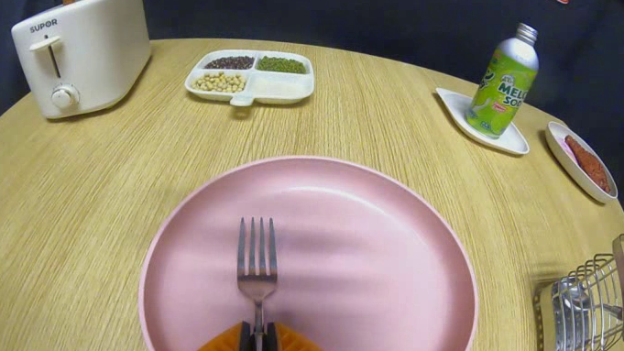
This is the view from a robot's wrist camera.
Operator: how much further is the spot at [227, 28] than the big pink plate @ [363, 267] from the cam
Robot: 0.384 m.
Operator: What's the distance to the spot at [315, 151] from the camera position?
Robot: 0.277 m.
Operator: How far away from the viewer does the fork @ [257, 271] sit?
Robot: 0.170 m.
